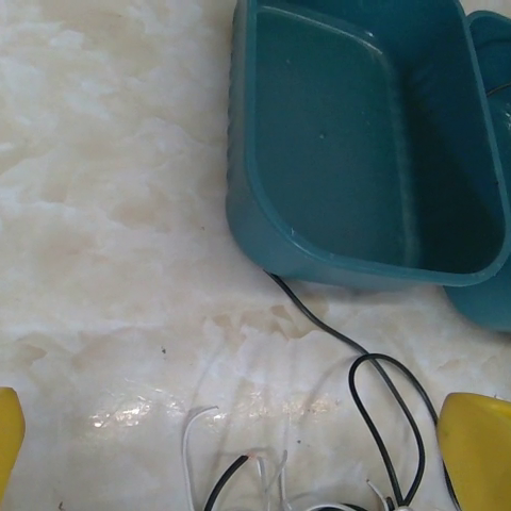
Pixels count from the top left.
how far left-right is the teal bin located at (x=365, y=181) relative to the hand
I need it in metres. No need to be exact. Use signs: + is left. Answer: -0.10
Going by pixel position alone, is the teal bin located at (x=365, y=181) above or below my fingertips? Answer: above
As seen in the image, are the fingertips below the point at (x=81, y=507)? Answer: no
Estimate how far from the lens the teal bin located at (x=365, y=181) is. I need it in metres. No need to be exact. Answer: 0.29
